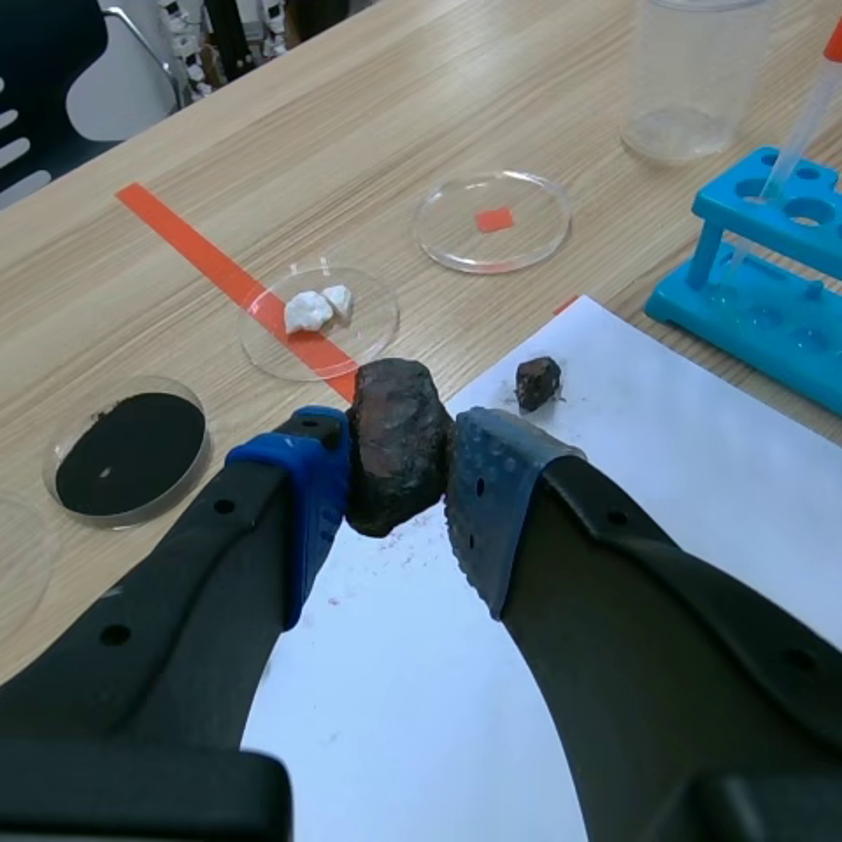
Prompt: In the real world, how long is the mineral? I need it in centimetres. No need to be exact. Reply in plain English.
Response: In the real world, the longest dimension of the mineral is about 3 cm.

Prompt: What depth would a depth sensor at the camera report for the mineral? I need it in centimetres. No need to be exact. Reply in plain English.
Response: In camera coordinates, the mineral has a depth of 13 cm.

Prompt: Tell me how wide the mineral is. I need it in centimetres. No need to be exact. Reply in plain English.
Response: Edge to edge, the mineral spans 2 cm.

